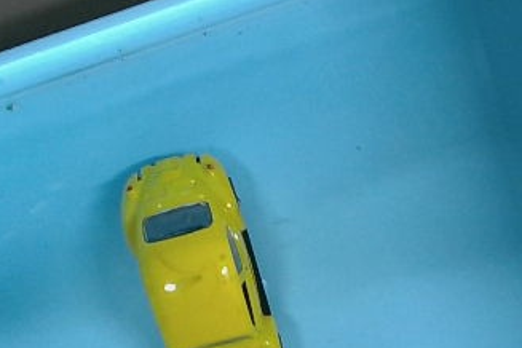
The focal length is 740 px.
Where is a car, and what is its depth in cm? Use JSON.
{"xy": [185, 229], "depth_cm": 28.7}
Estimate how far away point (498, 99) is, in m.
0.316
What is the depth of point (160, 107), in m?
0.317
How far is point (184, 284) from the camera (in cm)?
28.6
